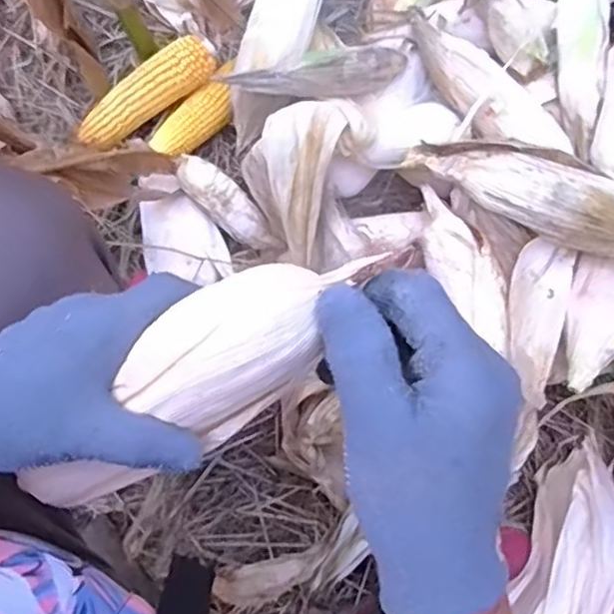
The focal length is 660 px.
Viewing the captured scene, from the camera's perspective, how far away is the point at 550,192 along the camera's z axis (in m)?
0.657

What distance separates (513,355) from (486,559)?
41.0 centimetres

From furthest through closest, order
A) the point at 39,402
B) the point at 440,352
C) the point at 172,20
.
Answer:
the point at 172,20 → the point at 39,402 → the point at 440,352

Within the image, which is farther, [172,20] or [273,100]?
[172,20]

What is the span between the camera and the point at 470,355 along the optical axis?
0.242 metres

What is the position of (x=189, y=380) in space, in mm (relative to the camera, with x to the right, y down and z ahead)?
(-50, 31, 282)

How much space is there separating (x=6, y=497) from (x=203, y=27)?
0.617 metres

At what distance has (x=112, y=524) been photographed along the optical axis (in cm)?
78.3

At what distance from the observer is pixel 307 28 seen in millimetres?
759

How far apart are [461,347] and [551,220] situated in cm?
47.6

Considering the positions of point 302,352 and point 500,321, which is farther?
point 500,321

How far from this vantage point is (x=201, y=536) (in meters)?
0.767

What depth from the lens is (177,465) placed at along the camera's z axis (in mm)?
298

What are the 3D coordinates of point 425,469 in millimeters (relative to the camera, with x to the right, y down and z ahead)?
(42, 57, 239)

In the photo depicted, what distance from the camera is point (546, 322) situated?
68.0 centimetres

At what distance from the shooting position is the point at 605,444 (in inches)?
31.10

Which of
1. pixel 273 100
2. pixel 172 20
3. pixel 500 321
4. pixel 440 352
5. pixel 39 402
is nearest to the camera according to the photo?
pixel 440 352

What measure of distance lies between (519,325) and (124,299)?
46.0 centimetres

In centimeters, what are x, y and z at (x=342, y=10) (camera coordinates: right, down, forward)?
(4.7, -38.5, 82.7)

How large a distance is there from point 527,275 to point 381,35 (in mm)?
329

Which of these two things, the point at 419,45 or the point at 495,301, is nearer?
the point at 495,301

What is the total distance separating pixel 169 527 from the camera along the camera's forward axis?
29.89 inches

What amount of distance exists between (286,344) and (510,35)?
2.082ft
